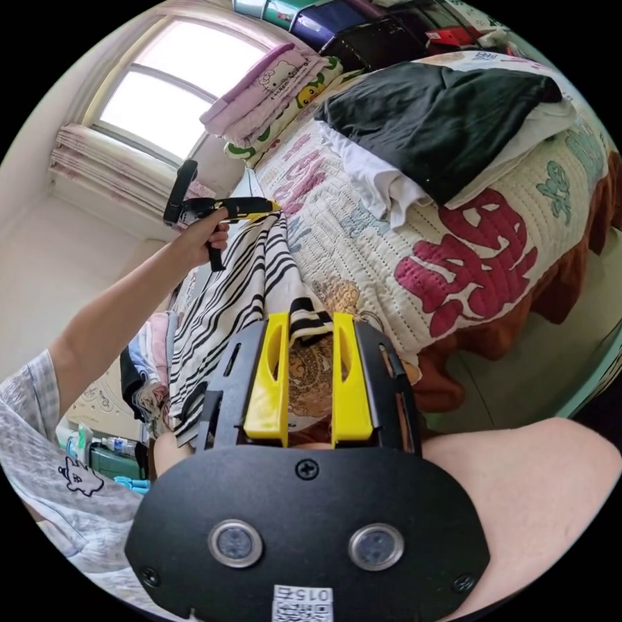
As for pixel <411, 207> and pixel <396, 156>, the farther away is pixel <411, 207>.
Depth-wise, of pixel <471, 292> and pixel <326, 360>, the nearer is pixel <471, 292>.
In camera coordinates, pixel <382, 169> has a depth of 0.178 metres.
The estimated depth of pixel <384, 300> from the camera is 0.208 metres.
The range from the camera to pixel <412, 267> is 0.191 metres.
